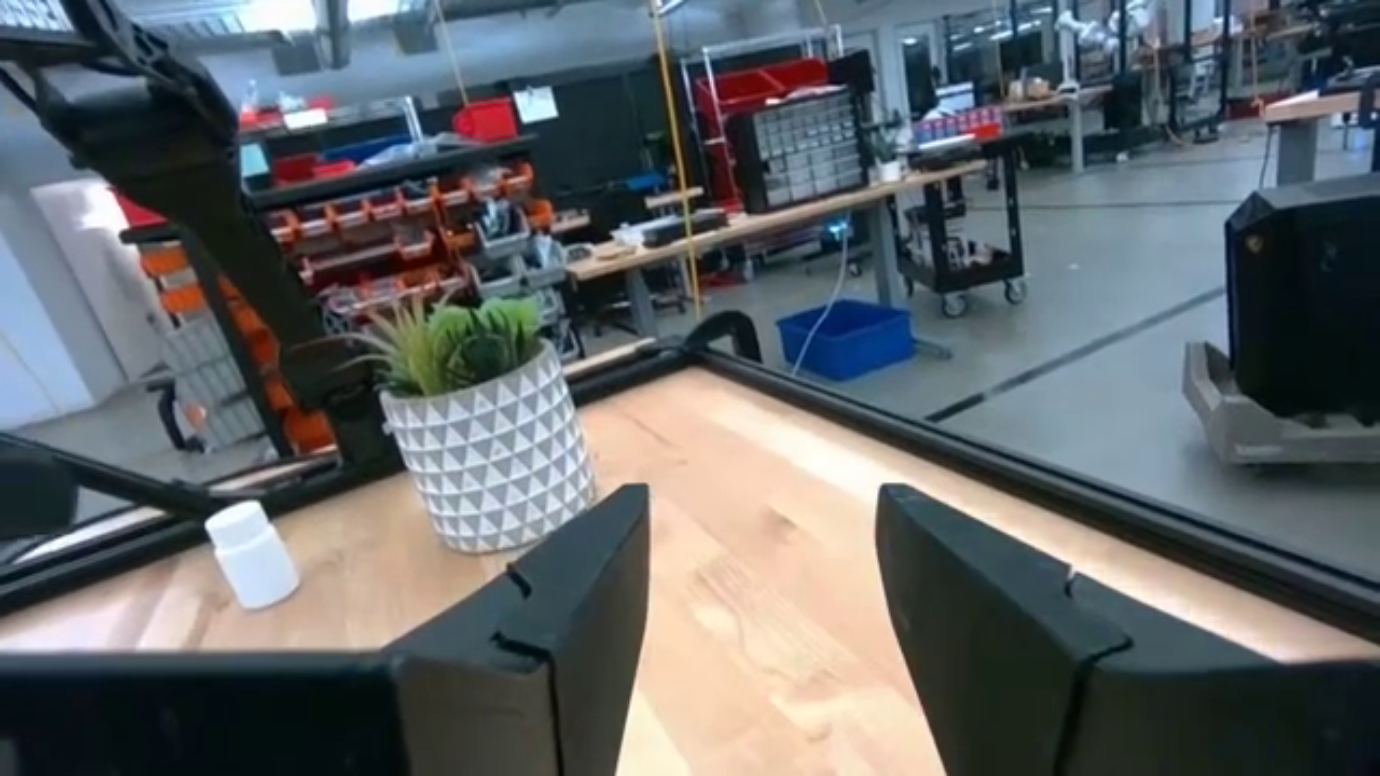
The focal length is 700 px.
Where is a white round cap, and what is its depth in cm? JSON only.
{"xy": [238, 524], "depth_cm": 49.1}
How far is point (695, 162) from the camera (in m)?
3.69
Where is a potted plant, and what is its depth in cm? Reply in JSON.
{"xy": [477, 391], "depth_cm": 46.0}
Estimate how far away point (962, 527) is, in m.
0.09
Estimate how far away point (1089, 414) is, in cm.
208.9
